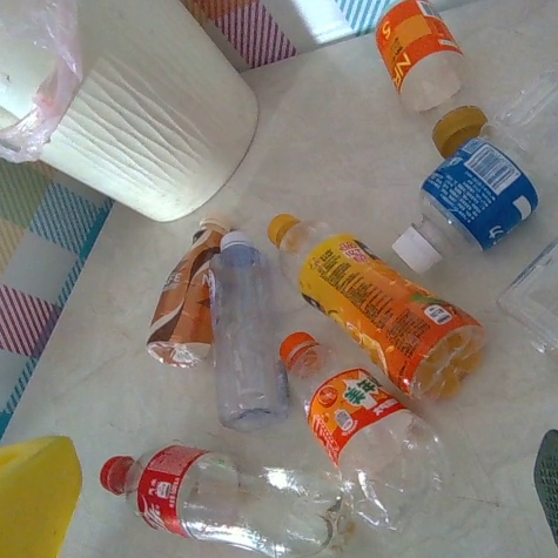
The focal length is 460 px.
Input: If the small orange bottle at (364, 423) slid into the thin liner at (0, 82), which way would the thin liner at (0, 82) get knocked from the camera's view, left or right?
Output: left
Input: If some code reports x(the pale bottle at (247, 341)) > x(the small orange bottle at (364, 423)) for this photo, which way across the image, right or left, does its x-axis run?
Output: left
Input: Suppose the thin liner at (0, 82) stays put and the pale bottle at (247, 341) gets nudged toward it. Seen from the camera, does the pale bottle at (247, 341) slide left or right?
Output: left
